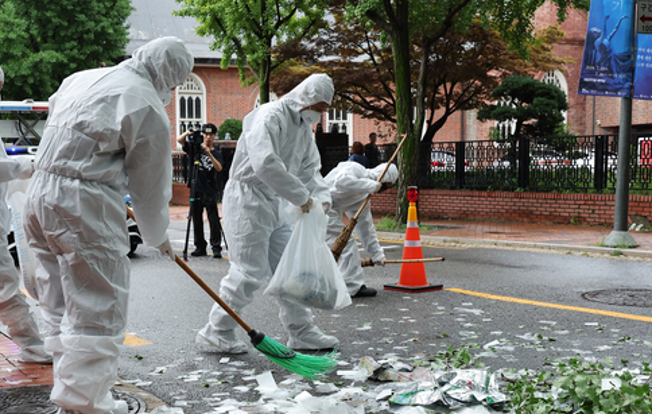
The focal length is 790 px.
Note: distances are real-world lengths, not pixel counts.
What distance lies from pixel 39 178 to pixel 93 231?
40cm

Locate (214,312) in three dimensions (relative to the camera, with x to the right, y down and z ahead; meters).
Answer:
(-0.81, 0.76, 5.71)

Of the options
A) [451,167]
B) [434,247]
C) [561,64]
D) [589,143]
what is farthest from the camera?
[561,64]

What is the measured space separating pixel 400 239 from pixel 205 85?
109 feet

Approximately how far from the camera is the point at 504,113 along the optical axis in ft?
79.5

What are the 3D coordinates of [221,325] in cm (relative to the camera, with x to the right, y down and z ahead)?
(-75, 85, 566)

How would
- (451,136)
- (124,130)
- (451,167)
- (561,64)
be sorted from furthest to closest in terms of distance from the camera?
(451,136) > (561,64) > (451,167) > (124,130)

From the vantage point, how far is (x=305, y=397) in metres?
4.43

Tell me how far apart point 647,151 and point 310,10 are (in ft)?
35.7

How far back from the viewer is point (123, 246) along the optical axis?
12.4 feet

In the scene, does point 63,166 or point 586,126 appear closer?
point 63,166

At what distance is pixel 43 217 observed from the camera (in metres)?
3.70

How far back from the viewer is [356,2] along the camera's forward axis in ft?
52.1

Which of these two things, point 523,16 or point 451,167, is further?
point 451,167

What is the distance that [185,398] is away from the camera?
4564 millimetres

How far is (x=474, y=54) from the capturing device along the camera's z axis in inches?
921

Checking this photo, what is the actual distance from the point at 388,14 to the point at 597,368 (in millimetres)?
11974

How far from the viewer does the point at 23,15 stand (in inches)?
1209

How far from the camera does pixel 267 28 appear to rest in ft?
76.5

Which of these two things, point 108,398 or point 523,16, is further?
point 523,16

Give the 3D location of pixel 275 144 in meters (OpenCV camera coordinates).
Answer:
(-0.36, -0.44, 5.60)

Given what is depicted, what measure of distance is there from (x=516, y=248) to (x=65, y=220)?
400 inches

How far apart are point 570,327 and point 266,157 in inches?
113
